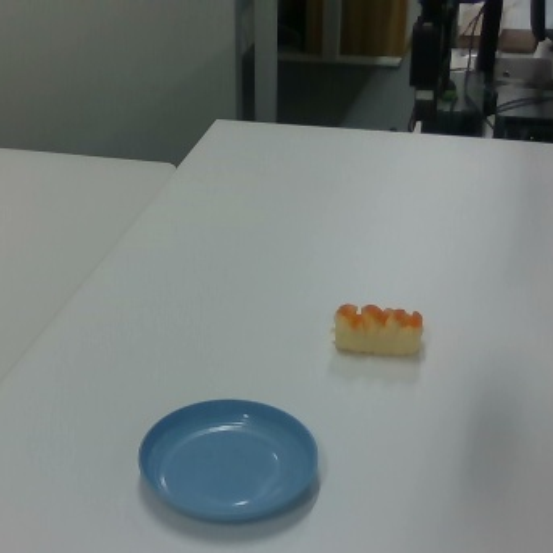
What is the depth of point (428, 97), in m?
0.984
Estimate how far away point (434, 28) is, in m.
0.932
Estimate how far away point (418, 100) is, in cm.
98.9
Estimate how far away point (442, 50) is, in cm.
97.0
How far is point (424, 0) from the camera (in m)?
0.947
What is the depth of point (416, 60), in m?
0.950
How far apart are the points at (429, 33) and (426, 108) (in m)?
0.081
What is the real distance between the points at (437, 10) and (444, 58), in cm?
4.7
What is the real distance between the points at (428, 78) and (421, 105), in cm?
3.8
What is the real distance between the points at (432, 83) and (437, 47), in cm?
3.4
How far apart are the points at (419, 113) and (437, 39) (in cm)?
8.3
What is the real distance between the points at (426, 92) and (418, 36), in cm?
6.3
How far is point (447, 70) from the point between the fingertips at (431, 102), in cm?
4.8
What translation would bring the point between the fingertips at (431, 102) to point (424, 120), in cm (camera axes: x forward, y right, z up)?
-3.6, -1.7, -2.9
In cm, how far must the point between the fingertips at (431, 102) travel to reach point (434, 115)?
5.0
